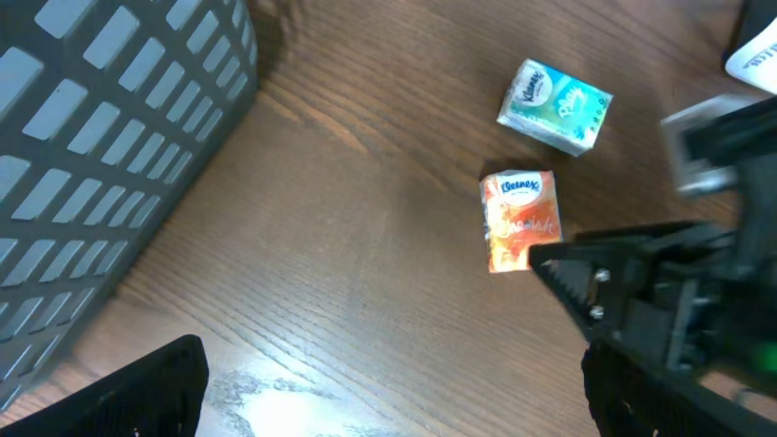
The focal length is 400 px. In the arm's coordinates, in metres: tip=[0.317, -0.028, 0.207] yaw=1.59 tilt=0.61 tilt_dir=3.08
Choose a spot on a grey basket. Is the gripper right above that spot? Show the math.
Grey basket: at (128, 73)
Spot straight below the gripper: (374, 305)
Error right in the image ≈ -0.115 m
Error up in the image ≈ 0.110 m
Image right, in the arm's axes = (cos(yaw), sin(yaw)) = (cos(1.59), sin(1.59)) = (-0.019, 1.000)
Image up, in the arm's axes = (-sin(yaw), cos(yaw)) = (-1.000, -0.019)
Move = error right * image right + error up * image up = -0.115 * (-0.019, 1.000) + 0.110 * (-1.000, -0.019) = (-0.108, -0.117) m
Goal = tip + move = (0.317, -0.028) + (-0.108, -0.117) = (0.209, -0.145) m
Length of the move = sqrt((-0.108)^2 + (-0.117)^2) = 0.159 m
Lined up (within 0.02 m)? 0.159 >= 0.02, so no
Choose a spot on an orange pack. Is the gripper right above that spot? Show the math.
Orange pack: at (516, 192)
Spot straight below the gripper: (374, 305)
Error right in the image ≈ 0.106 m
Error up in the image ≈ 0.086 m
Image right, in the arm's axes = (cos(yaw), sin(yaw)) = (cos(1.59), sin(1.59)) = (-0.019, 1.000)
Image up, in the arm's axes = (-sin(yaw), cos(yaw)) = (-1.000, -0.019)
Move = error right * image right + error up * image up = 0.106 * (-0.019, 1.000) + 0.086 * (-1.000, -0.019) = (-0.088, 0.104) m
Goal = tip + move = (0.317, -0.028) + (-0.088, 0.104) = (0.229, 0.076) m
Length of the move = sqrt((-0.088)^2 + 0.104^2) = 0.136 m
Lined up (within 0.02 m)? 0.136 >= 0.02, so no
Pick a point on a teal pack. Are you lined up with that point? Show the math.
Teal pack: at (554, 108)
Spot straight below the gripper: (374, 305)
Error right in the image ≈ 0.137 m
Error up in the image ≈ 0.152 m
Image right, in the arm's axes = (cos(yaw), sin(yaw)) = (cos(1.59), sin(1.59)) = (-0.019, 1.000)
Image up, in the arm's axes = (-sin(yaw), cos(yaw)) = (-1.000, -0.019)
Move = error right * image right + error up * image up = 0.137 * (-0.019, 1.000) + 0.152 * (-1.000, -0.019) = (-0.155, 0.134) m
Goal = tip + move = (0.317, -0.028) + (-0.155, 0.134) = (0.162, 0.106) m
Length of the move = sqrt((-0.155)^2 + 0.134^2) = 0.205 m
Lined up (within 0.02 m)? 0.205 >= 0.02, so no
